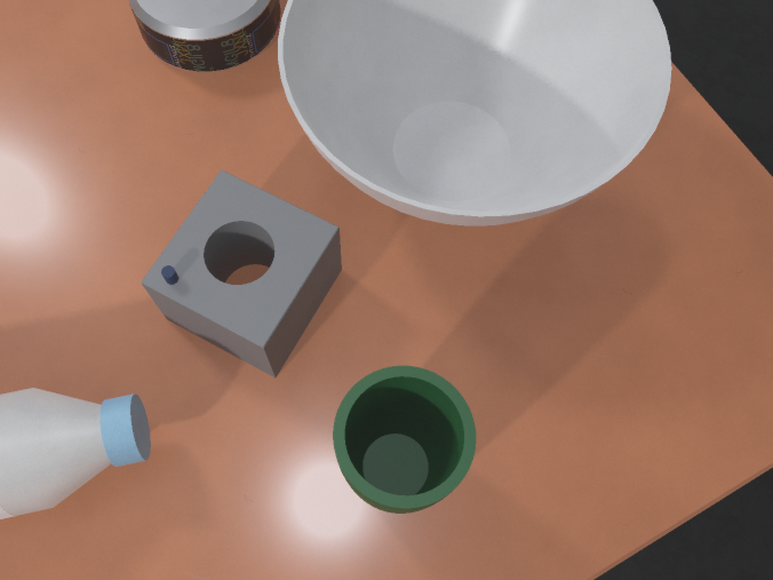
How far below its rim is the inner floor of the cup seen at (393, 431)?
74 millimetres
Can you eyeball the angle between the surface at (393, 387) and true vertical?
2°
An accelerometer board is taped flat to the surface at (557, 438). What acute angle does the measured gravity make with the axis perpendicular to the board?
0°
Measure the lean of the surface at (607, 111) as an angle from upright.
31°
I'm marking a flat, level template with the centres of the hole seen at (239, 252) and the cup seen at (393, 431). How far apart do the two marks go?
115 millimetres
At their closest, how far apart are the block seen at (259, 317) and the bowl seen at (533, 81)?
20 millimetres
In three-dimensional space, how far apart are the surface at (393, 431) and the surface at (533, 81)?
205 millimetres
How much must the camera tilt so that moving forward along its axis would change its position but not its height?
67°
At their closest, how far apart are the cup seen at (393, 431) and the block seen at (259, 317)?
48 millimetres
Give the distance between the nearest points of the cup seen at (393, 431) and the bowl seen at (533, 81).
64 millimetres
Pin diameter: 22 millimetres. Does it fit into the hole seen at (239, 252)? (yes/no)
yes
